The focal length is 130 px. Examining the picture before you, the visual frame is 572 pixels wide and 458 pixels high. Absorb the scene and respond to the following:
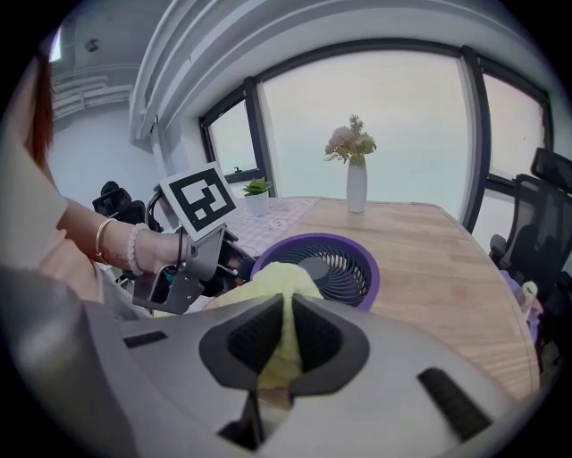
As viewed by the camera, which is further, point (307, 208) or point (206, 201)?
point (307, 208)

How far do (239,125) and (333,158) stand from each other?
50.21 inches

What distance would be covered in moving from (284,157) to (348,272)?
3.980 feet

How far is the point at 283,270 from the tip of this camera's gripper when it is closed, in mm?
21

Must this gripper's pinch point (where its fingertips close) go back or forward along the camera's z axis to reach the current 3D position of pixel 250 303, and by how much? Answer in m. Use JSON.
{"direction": "back", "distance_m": 0.020}

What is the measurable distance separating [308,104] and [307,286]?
123.1 centimetres

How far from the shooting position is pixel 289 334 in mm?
99

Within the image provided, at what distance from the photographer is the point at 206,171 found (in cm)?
12.6

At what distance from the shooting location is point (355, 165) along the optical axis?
397mm

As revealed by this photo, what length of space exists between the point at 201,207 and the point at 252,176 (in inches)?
52.47

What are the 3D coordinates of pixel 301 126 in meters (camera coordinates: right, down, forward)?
(0.105, -0.824, 0.932)

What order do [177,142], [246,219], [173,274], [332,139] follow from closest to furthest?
[173,274] < [332,139] < [246,219] < [177,142]

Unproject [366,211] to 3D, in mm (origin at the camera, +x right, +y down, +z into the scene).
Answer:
(296, -65, 467)

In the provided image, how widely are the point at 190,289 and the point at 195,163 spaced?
1.910 m

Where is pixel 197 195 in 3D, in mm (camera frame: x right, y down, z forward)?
(-91, -33, 118)

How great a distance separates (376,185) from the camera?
2.824 ft

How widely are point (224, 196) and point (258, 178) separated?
1243 mm

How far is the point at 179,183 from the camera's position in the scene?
0.105 meters

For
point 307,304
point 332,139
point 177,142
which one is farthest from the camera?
point 177,142

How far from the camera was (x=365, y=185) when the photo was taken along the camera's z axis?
1.364 feet

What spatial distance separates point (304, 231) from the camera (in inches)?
16.10

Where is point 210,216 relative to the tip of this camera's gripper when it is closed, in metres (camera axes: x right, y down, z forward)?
(-0.073, -0.066, 0.020)

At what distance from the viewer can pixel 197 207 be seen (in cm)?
11.7

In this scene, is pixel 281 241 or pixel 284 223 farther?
pixel 284 223

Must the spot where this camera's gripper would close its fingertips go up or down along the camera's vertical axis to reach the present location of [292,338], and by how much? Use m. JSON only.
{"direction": "down", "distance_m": 0.042}

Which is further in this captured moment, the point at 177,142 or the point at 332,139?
the point at 177,142

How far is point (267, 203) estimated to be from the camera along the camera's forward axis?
1.918 feet
